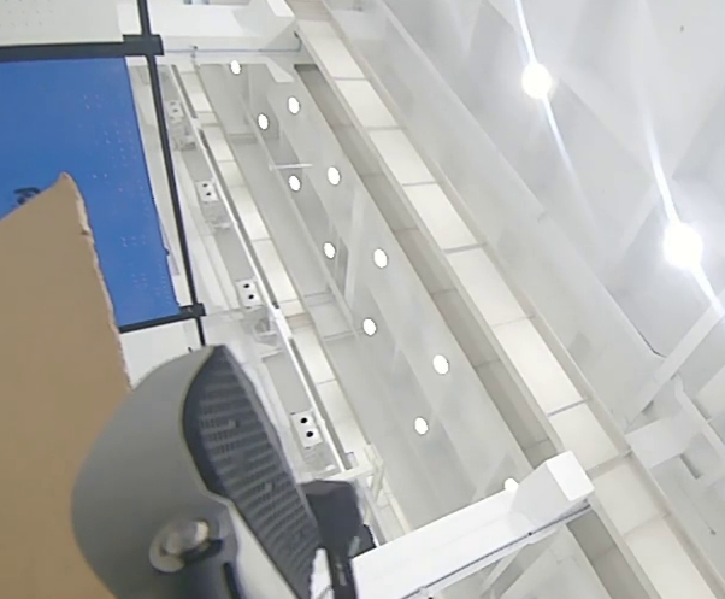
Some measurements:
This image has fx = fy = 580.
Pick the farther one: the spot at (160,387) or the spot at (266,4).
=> the spot at (266,4)
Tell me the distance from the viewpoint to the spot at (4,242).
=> 33.4 cm
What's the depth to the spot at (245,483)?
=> 9.8 cm
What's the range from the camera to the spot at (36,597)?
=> 23.0 cm
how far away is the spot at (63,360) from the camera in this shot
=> 28.0 cm
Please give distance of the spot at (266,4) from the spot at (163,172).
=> 456.0 cm
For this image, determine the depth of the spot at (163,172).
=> 265.2 cm
